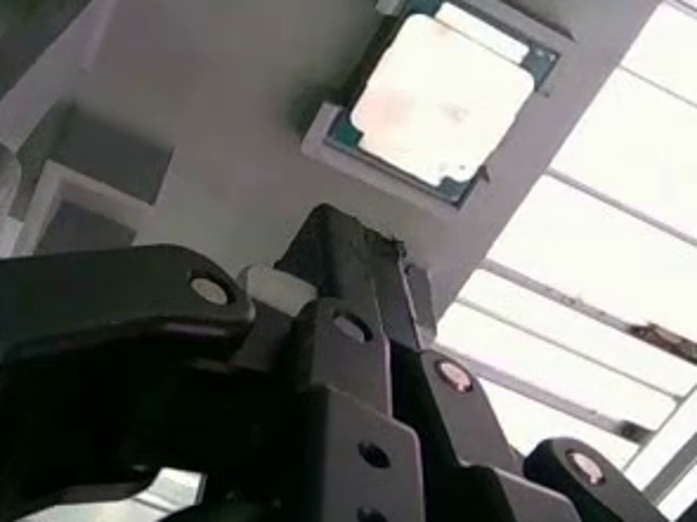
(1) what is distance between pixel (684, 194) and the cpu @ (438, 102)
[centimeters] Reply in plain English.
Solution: Taking depth into account, pixel (684, 194) and the cpu @ (438, 102) are 9.6cm apart.
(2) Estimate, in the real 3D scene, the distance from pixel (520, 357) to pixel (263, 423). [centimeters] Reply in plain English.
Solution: distance from pixel (520, 357) to pixel (263, 423) is roughly 25.1cm
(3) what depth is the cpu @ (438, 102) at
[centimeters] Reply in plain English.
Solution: The camera's distance to the cpu @ (438, 102) comes out to 27.7cm.
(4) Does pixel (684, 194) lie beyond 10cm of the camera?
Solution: yes
